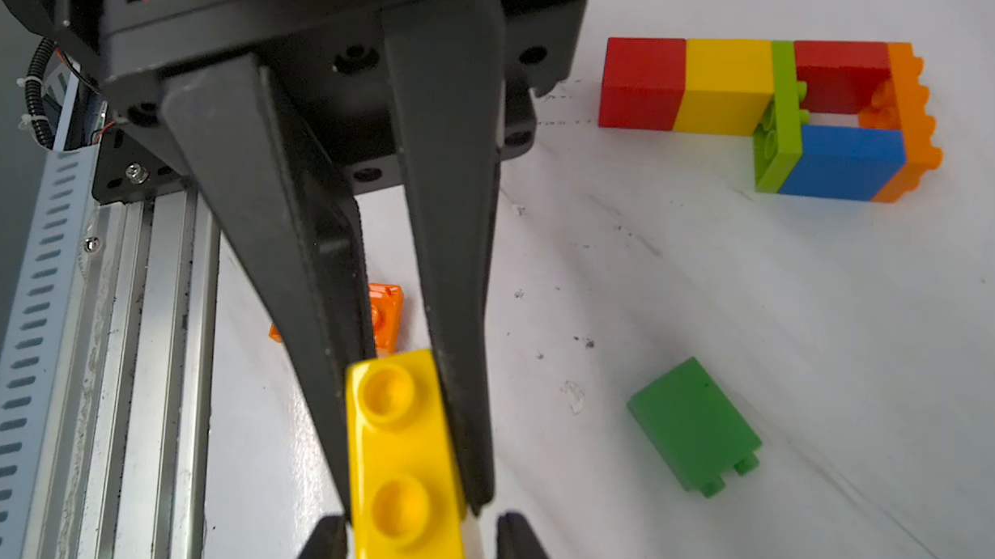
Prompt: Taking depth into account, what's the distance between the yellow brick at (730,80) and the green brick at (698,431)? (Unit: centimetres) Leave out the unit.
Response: 15

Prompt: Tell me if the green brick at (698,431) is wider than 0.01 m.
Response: yes

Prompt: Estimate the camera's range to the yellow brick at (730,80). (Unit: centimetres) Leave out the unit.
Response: 26

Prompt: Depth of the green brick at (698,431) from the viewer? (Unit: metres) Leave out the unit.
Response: 0.21

